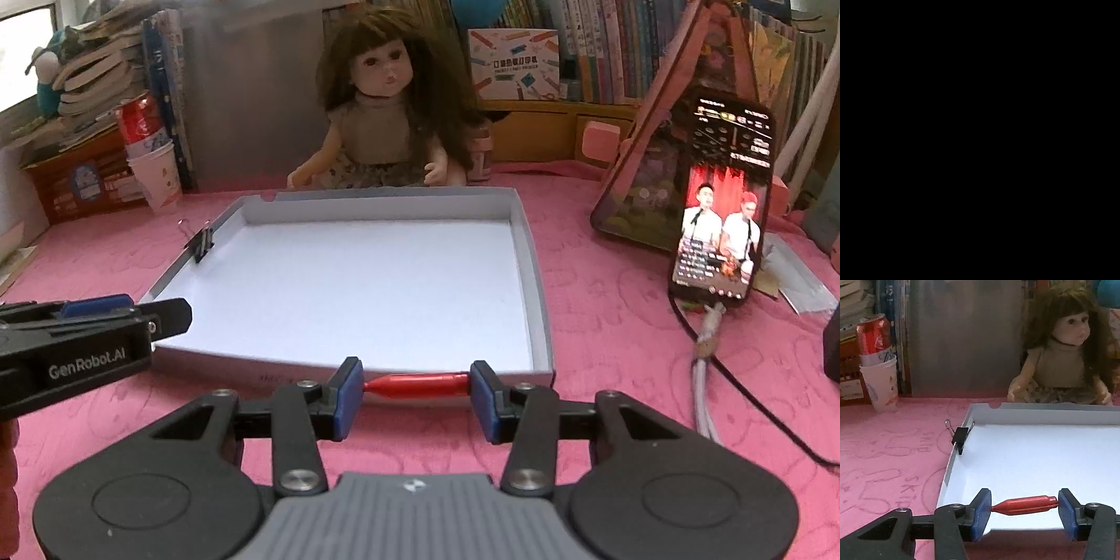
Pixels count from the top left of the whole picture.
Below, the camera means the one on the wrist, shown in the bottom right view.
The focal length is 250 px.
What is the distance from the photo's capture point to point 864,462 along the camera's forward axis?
1.081ft

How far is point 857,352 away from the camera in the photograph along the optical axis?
464mm

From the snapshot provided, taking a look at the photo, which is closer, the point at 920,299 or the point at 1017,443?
the point at 1017,443

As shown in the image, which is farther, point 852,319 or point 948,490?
point 852,319

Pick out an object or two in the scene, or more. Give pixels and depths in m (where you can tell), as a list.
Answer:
- black binder clip [960, 438]: 0.303 m
- red bar [1025, 505]
- red can [873, 336]: 0.396 m
- pink tablecloth [845, 471]: 0.313 m

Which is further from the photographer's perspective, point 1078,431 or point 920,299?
point 920,299

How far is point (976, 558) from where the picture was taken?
0.637ft

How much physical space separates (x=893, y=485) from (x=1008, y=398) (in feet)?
0.713

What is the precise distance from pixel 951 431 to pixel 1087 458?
8.15 inches

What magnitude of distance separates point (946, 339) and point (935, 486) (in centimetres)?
31.5

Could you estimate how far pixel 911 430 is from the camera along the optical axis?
0.398 metres

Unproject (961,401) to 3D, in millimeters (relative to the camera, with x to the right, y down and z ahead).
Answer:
(-37, -35, 477)

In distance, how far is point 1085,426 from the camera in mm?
368

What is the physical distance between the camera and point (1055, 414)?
0.375 meters

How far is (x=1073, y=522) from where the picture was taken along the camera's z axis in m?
0.093

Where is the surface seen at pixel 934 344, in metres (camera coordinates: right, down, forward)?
(-0.096, -0.153, 0.488)

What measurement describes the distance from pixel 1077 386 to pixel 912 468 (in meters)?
0.306

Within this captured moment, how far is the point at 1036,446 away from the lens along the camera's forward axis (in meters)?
0.333
